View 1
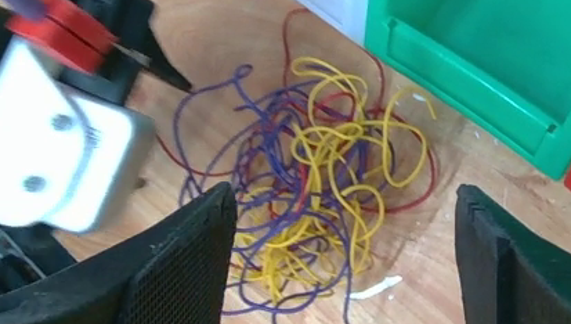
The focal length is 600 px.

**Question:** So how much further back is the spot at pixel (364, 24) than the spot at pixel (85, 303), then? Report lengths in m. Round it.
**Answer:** approximately 0.21 m

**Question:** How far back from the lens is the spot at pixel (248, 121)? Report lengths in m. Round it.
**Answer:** approximately 0.37 m

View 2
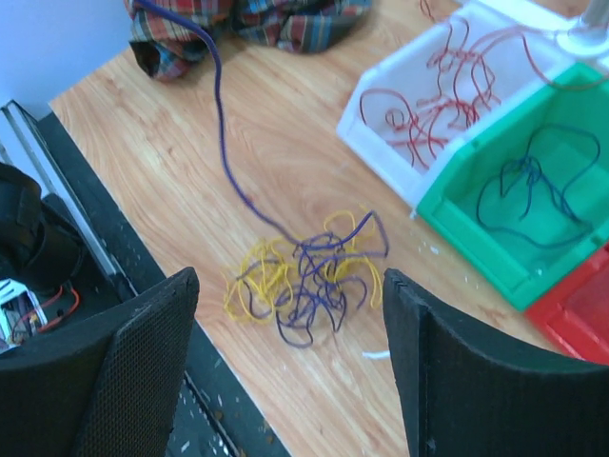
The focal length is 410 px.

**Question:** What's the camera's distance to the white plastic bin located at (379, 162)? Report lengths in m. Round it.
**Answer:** approximately 0.39 m

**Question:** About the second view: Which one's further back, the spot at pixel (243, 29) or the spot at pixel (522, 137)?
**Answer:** the spot at pixel (243, 29)

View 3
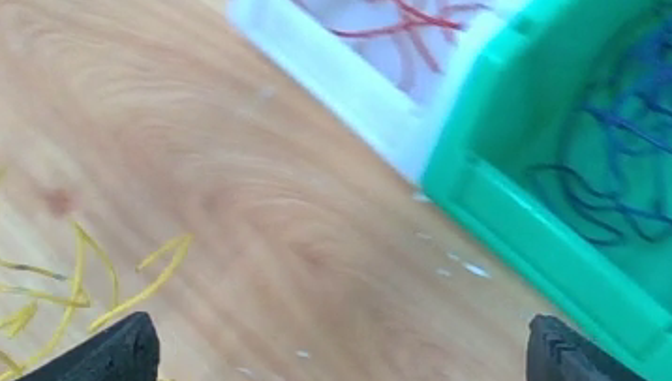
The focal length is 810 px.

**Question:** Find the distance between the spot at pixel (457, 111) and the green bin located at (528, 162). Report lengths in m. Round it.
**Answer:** approximately 0.06 m

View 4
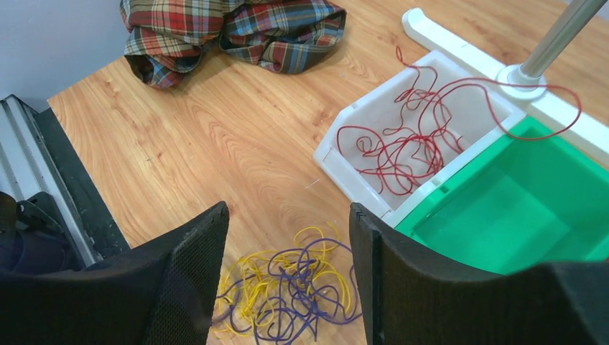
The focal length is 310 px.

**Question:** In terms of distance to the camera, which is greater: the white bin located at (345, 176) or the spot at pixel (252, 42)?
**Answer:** the spot at pixel (252, 42)

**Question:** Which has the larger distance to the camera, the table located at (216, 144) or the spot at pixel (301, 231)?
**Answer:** the table located at (216, 144)

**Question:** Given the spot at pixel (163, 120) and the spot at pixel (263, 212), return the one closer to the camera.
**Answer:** the spot at pixel (263, 212)

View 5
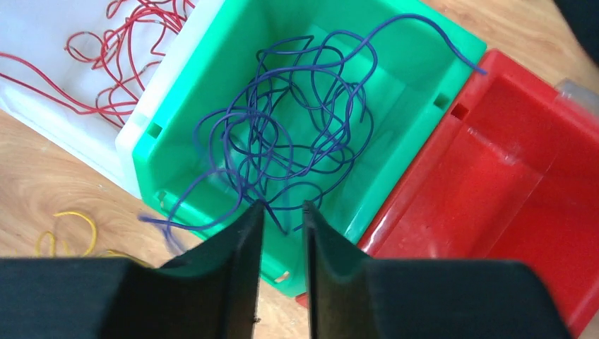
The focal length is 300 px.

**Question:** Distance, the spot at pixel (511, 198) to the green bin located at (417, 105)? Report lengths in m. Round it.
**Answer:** approximately 0.13 m

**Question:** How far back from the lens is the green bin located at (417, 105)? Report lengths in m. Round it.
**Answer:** approximately 0.16 m

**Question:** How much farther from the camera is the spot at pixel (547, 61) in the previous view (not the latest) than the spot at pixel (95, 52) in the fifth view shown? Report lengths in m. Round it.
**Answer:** 0.12 m

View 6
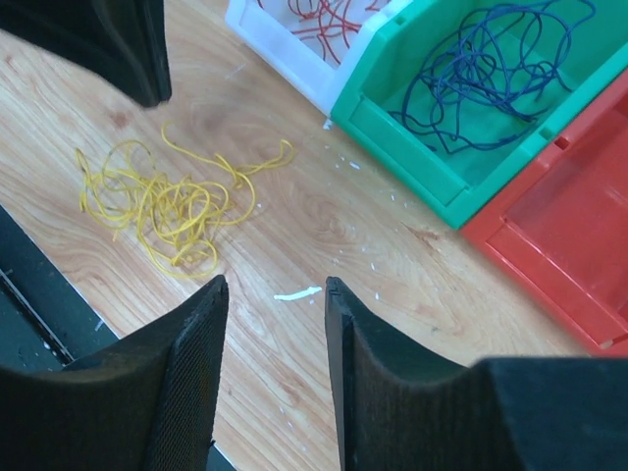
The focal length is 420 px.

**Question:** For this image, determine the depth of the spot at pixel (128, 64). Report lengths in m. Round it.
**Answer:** approximately 0.18 m

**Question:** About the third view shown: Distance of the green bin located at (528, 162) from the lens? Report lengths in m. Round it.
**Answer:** approximately 0.33 m

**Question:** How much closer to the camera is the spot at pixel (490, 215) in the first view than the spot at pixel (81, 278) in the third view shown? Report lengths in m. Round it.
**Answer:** 0.25 m

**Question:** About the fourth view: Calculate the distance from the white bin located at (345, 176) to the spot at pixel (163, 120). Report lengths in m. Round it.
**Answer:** approximately 0.28 m

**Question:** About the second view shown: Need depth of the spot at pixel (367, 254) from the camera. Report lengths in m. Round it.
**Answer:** approximately 0.39 m

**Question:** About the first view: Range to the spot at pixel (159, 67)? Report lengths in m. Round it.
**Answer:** approximately 0.31 m

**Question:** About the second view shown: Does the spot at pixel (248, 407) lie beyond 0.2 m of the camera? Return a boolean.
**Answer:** true

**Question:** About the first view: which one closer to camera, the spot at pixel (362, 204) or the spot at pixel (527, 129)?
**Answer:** the spot at pixel (527, 129)

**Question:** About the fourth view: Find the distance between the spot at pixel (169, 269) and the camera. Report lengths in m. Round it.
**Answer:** approximately 0.08 m

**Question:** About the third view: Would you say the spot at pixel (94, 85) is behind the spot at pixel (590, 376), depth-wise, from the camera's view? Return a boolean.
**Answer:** true

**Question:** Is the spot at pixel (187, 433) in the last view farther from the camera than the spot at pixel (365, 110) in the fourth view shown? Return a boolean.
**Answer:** false

